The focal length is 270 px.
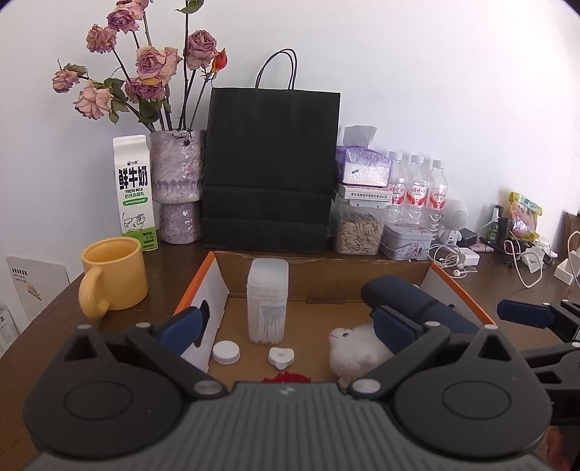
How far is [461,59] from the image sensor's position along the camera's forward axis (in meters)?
0.505

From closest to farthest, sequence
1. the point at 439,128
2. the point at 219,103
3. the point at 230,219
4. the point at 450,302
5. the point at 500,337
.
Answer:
the point at 500,337, the point at 450,302, the point at 219,103, the point at 230,219, the point at 439,128

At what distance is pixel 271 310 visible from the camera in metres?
0.277

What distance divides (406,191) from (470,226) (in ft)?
0.951

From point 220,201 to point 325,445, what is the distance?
0.520m

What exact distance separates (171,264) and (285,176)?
0.898 ft

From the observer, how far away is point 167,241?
0.553 meters

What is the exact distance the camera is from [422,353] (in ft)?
0.238

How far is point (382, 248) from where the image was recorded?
0.587 metres

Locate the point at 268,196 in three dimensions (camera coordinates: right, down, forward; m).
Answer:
(-0.038, -0.089, 0.524)

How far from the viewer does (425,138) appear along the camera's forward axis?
593mm

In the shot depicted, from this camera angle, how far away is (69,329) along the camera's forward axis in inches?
10.21

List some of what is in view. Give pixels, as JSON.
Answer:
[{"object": "cardboard box", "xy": [406, 275]}]

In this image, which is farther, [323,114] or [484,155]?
[484,155]

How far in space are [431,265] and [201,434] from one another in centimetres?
40.6

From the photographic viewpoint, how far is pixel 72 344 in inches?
2.58

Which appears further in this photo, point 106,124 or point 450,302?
point 106,124

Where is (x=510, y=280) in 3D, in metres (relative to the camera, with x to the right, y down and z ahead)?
(0.528, 0.093, 0.477)
